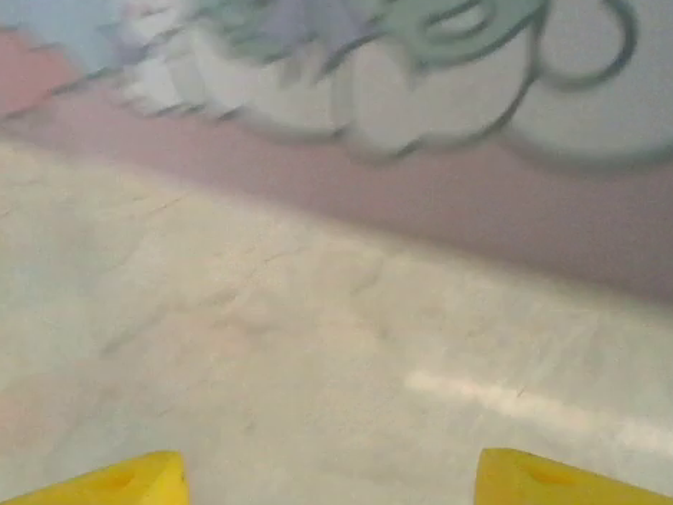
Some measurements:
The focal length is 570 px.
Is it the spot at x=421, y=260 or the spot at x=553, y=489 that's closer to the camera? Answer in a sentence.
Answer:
The nearer to the camera, of the spot at x=421, y=260 and the spot at x=553, y=489, is the spot at x=553, y=489.
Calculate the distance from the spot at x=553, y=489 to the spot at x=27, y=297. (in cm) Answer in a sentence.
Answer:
The actual distance between the spot at x=553, y=489 and the spot at x=27, y=297 is close to 29 cm.
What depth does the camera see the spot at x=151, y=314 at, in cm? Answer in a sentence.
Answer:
From where the picture was taken, the spot at x=151, y=314 is about 22 cm away.
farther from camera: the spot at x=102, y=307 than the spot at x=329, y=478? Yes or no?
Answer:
yes
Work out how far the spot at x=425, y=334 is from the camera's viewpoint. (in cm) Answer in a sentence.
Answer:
The distance between the lens and the spot at x=425, y=334 is 15 cm.
